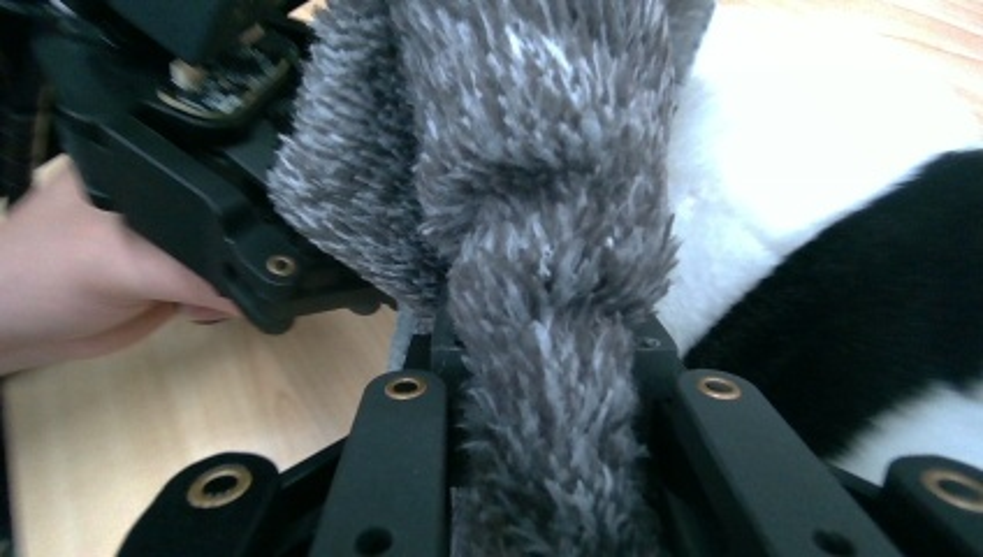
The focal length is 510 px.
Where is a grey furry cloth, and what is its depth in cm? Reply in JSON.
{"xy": [469, 177], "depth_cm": 7.4}
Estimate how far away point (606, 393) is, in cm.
7.0
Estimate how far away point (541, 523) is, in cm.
6.7
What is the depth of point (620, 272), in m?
0.073
